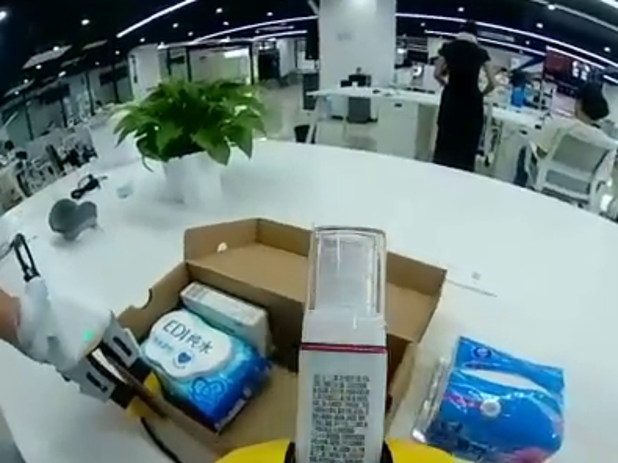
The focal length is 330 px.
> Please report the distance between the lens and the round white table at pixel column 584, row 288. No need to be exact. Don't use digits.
four hundred forty-eight millimetres
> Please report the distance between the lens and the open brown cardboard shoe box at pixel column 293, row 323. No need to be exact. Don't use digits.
three hundred thirty-four millimetres
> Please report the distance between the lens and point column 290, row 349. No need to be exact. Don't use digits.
three hundred fifty-three millimetres
